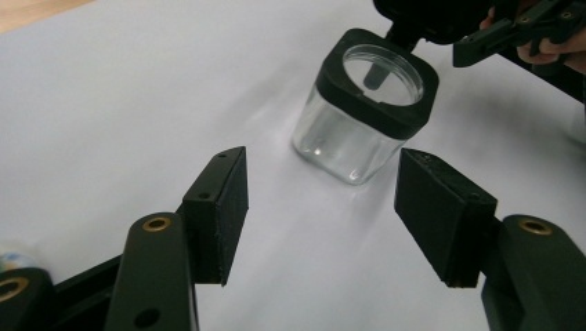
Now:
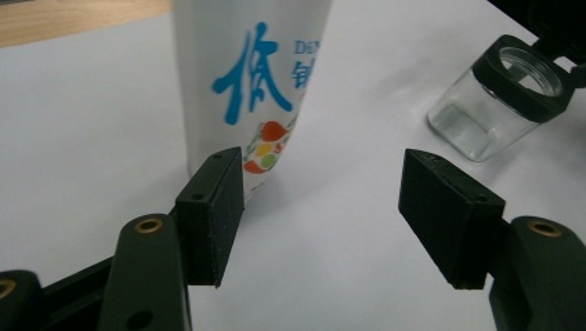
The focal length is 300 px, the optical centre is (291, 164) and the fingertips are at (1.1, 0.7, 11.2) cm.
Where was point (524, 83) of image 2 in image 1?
[384, 88]
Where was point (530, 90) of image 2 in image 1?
[383, 104]
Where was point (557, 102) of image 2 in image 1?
[418, 113]
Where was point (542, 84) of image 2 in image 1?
[406, 82]
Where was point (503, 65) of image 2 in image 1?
[350, 74]
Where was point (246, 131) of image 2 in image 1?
out of view
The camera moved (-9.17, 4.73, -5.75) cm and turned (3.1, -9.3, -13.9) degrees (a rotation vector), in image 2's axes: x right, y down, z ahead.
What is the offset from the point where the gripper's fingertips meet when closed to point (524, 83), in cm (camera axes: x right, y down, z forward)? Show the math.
Match in image 1: (384, 88)
Lens distortion: small
Without the rotation = (384, 88) rotated by (-3.1, 9.3, 13.9) degrees = (454, 132)
Shift in x = 454 - 524 = -70 px
Pixels from centre = 454 - 291 = 163 px
Depth = (focal length * move right - pixels from centre * move ahead) / shift = (300 * (-9.17) - 163 * (-5.75)) / (-70) = (-2751 - (-937.25)) / (-70) = -1813.75 / (-70) = 25.9 cm
Right of the camera ≈ 20.3 cm
Down from the camera ≈ -7.1 cm
From the fingertips = (right, down, depth) - fingertips = (20.3, -7.1, 25.9) - (1.1, 0.7, 11.2) = (19.2, -7.8, 14.7) cm
Would the fingertips close on that exact spot? no
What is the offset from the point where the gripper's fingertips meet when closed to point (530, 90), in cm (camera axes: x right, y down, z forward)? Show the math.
Match in image 1: (383, 104)
Lens distortion: small
Without the rotation = (383, 104) rotated by (-3.1, 9.3, 13.9) degrees = (449, 148)
Shift in x = 449 - 530 = -81 px
Pixels from centre = 449 - 291 = 158 px
Depth = (focal length * move right - pixels from centre * move ahead) / shift = (300 * (-9.17) - 158 * (-5.75)) / (-81) = (-2751 - (-908.5)) / (-81) = -1842.5 / (-81) = 22.7 cm
Right of the camera ≈ 18.3 cm
Down from the camera ≈ -5.7 cm
From the fingertips = (right, down, depth) - fingertips = (18.3, -5.7, 22.7) - (1.1, 0.7, 11.2) = (17.2, -6.4, 11.5) cm
Would the fingertips close on that exact spot? no
